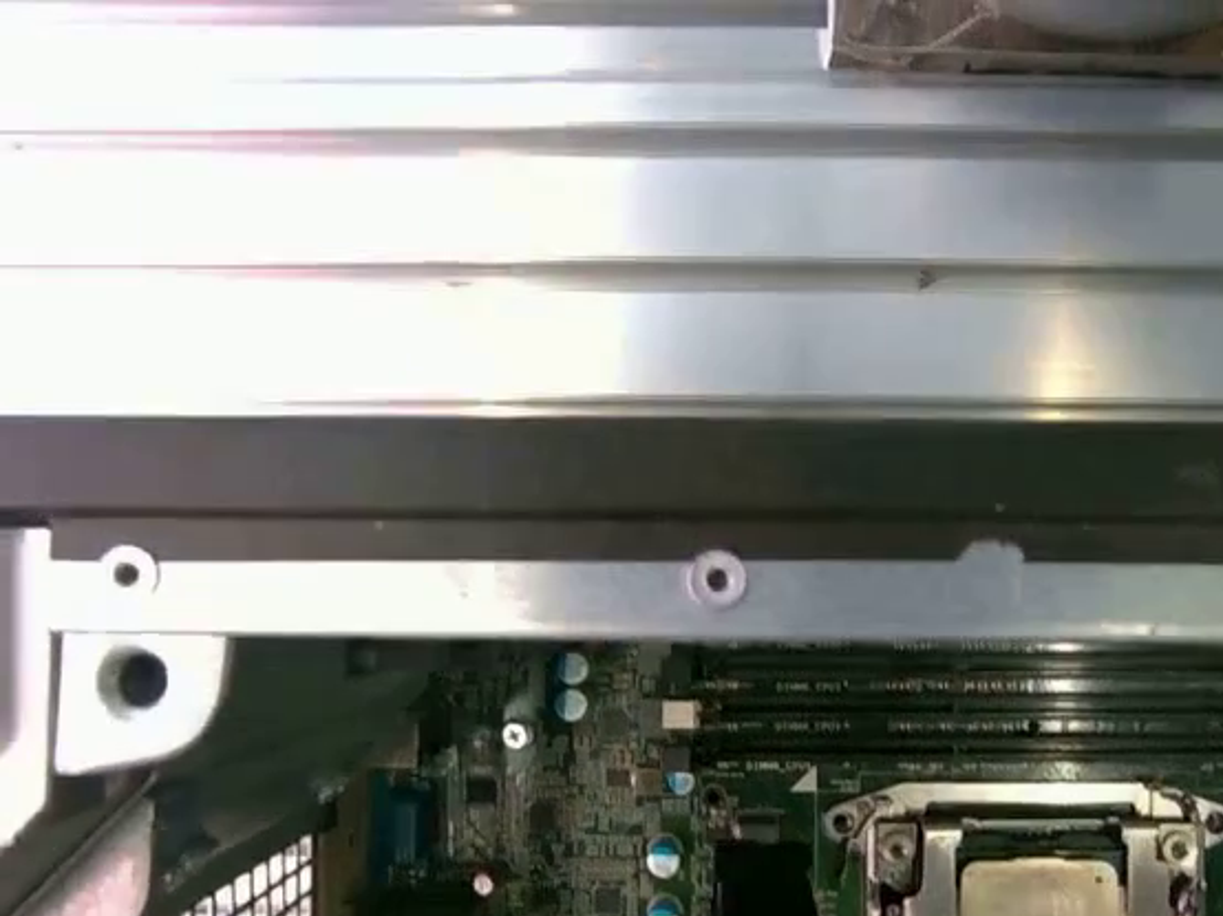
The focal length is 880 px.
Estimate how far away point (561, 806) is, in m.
0.219
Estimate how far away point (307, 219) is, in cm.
25.2
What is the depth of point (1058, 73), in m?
0.251
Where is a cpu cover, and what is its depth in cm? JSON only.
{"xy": [1021, 822], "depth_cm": 21.5}
